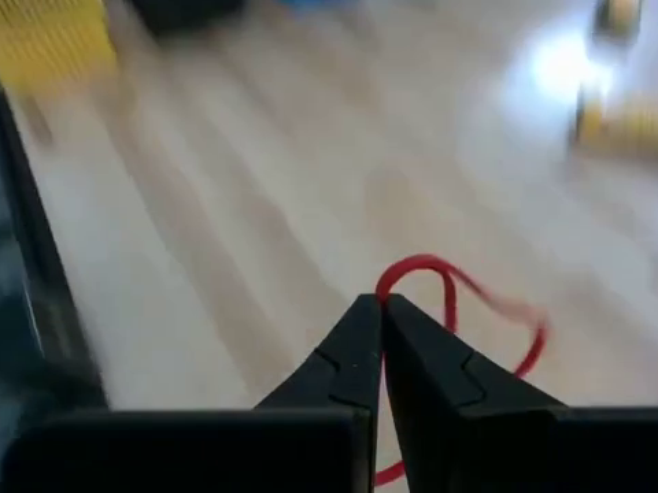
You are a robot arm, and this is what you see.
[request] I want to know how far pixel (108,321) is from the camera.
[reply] 11.0 inches.
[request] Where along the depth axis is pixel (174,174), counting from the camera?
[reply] 13.2 inches.
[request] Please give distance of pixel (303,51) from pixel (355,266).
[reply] 8.9 inches.
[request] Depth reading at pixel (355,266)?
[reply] 11.2 inches.
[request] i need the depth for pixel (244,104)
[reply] 14.6 inches.
